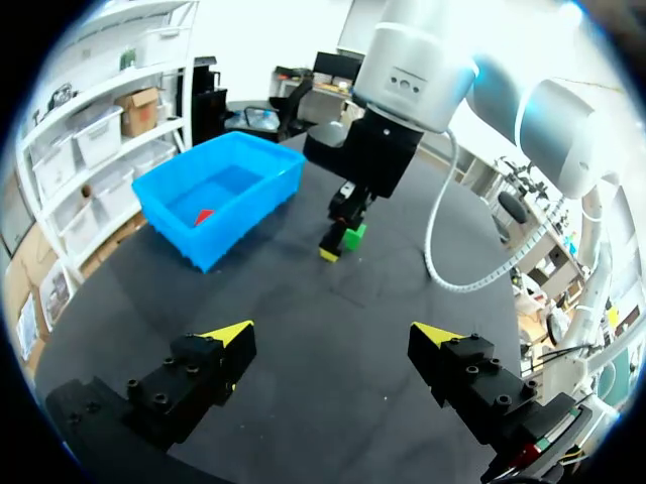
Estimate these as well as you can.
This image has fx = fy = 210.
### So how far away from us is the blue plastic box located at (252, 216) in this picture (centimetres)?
26.8 cm

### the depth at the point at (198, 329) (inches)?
6.8 in

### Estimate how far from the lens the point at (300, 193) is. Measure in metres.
0.368 m

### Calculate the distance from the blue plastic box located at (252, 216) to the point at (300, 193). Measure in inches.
4.9 in

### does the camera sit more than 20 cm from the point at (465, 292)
Yes

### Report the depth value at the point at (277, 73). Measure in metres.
1.878 m

